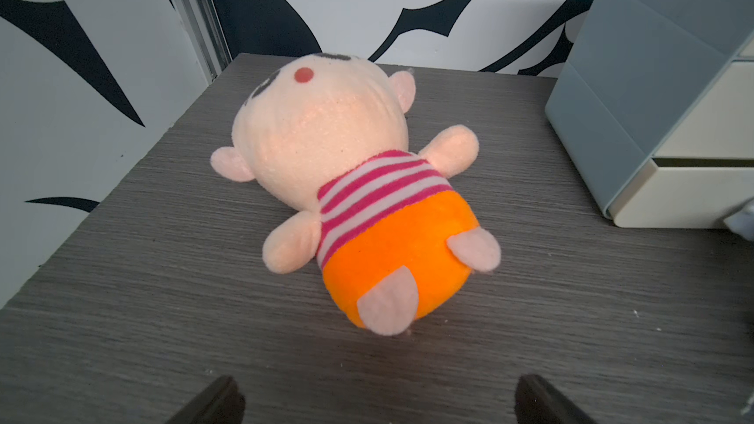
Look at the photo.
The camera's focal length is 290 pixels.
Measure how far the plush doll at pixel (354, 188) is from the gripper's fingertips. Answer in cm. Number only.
9

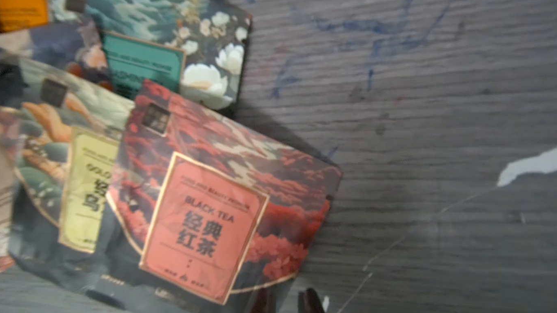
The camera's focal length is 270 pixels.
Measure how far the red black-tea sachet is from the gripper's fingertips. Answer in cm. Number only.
4

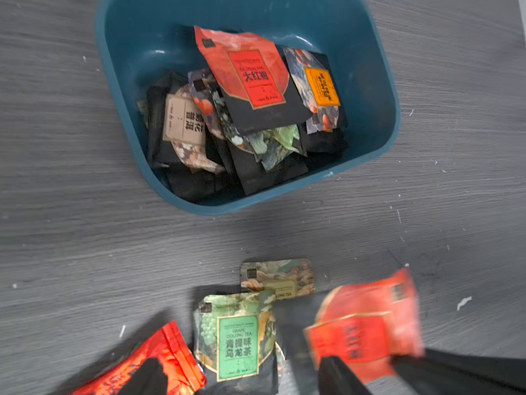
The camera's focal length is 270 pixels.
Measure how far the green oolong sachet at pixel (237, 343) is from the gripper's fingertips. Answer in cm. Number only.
14

